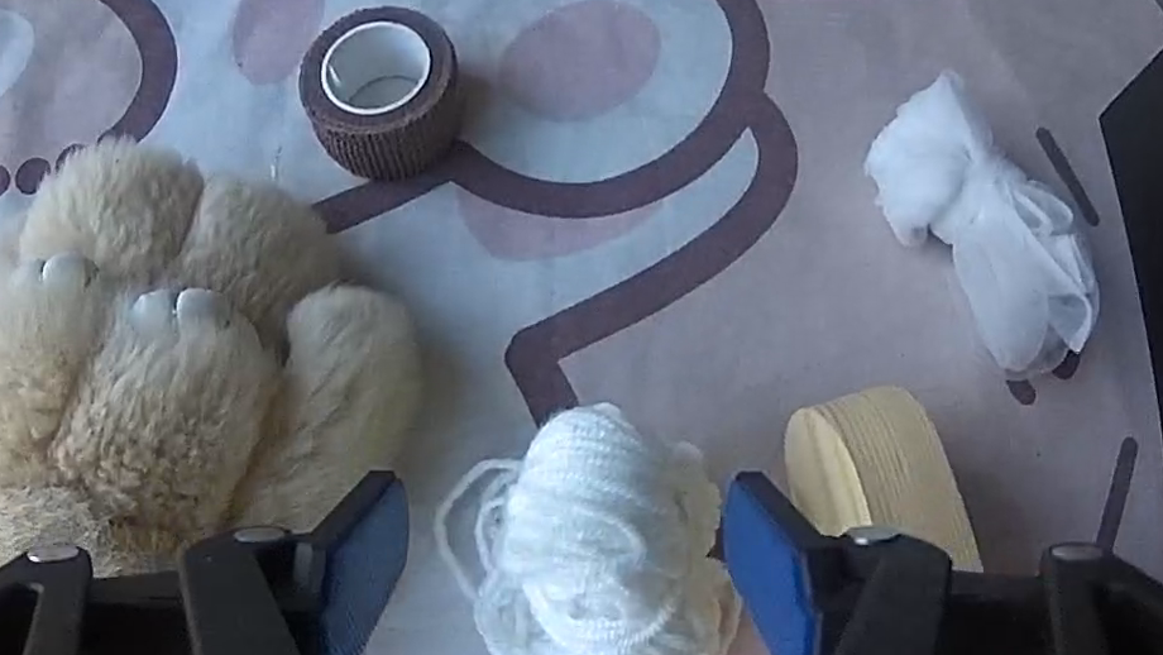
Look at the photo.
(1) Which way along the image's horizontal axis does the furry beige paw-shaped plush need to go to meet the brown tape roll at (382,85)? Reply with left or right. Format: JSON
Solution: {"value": "right"}
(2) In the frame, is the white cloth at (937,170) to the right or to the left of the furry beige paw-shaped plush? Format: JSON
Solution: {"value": "right"}
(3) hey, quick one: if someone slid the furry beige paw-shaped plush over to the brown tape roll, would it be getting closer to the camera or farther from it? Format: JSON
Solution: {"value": "farther"}
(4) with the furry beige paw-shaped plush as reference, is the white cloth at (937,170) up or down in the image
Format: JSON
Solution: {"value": "up"}
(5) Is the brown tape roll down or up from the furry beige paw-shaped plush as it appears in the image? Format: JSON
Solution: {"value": "up"}
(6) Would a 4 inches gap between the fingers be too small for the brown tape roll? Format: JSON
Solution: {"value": false}
